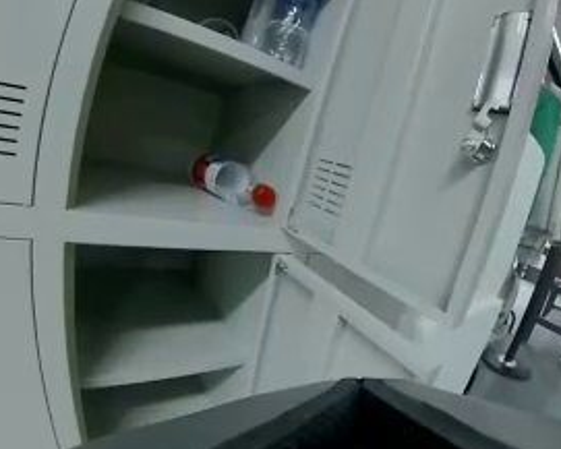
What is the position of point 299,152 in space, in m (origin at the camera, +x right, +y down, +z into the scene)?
(0.024, -0.101, 0.430)

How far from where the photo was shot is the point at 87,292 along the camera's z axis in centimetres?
57.8

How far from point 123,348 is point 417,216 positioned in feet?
1.510

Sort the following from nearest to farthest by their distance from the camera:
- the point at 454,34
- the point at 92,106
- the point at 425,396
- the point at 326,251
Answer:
the point at 425,396
the point at 454,34
the point at 326,251
the point at 92,106

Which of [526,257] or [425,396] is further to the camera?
[526,257]

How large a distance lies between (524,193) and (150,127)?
97.8cm

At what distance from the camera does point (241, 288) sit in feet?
1.771

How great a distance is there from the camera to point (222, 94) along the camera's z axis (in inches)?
27.17

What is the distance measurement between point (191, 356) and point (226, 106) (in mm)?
504

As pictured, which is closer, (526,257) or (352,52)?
(352,52)

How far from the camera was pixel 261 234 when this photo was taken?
0.394 m

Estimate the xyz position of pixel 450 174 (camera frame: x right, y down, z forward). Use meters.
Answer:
(0.137, -0.042, 0.227)

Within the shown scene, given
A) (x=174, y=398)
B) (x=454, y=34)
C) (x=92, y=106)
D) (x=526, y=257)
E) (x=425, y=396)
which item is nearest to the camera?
(x=425, y=396)

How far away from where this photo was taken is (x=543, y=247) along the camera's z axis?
3.378 ft

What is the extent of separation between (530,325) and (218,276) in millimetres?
1665

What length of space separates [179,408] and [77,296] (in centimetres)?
29.8

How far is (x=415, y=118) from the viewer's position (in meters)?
0.260

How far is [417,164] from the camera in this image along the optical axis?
255mm

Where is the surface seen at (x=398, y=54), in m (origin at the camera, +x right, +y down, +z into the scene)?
(0.111, -0.172, 0.272)

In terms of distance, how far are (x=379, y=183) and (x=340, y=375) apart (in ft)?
0.664

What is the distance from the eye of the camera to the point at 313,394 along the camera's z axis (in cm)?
9.3

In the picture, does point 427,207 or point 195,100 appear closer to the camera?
point 427,207

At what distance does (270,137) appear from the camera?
0.503 metres
